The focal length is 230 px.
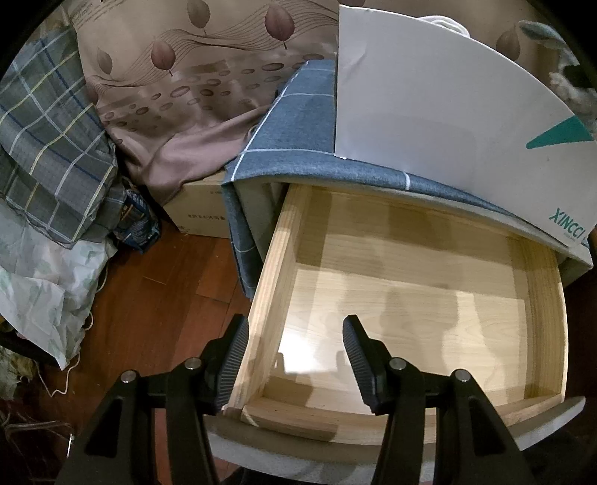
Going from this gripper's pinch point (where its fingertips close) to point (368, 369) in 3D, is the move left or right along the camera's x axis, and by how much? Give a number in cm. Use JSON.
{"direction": "right", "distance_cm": 2.8}

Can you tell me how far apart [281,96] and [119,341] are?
0.78 m

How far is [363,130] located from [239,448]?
214 millimetres

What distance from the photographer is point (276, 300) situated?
19.7 centimetres

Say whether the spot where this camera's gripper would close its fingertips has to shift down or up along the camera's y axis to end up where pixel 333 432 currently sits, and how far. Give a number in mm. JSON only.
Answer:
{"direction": "down", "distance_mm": 89}

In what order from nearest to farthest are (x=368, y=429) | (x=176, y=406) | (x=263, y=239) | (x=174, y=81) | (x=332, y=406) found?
(x=176, y=406), (x=368, y=429), (x=332, y=406), (x=263, y=239), (x=174, y=81)

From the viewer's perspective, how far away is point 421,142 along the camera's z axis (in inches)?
4.85

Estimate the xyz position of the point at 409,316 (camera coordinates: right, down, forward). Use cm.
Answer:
(13.1, 6.8, 23.5)

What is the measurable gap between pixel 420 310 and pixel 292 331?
0.496ft

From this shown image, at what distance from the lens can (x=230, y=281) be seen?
0.62 meters

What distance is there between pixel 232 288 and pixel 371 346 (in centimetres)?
56.3

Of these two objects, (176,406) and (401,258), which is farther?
(401,258)

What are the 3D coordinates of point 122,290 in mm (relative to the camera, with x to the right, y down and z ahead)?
(-594, 116, 624)

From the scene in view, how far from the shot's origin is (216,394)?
65mm

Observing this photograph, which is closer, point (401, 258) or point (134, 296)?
point (401, 258)

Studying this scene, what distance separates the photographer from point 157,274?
0.65 meters

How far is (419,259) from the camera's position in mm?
268

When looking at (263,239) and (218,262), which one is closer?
(263,239)

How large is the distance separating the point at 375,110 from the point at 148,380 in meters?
0.18

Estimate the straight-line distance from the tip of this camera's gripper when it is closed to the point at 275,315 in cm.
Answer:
7.5

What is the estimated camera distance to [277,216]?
0.24 meters

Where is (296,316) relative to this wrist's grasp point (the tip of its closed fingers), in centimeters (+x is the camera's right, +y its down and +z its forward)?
(0.1, 3.0, 11.4)

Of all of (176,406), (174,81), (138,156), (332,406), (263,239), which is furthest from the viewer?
(138,156)

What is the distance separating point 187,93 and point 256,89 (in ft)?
0.58

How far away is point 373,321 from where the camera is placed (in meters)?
0.24

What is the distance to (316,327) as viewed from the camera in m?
0.24

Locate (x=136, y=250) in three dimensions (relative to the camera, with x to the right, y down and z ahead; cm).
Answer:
(-58.3, -2.2, 69.8)
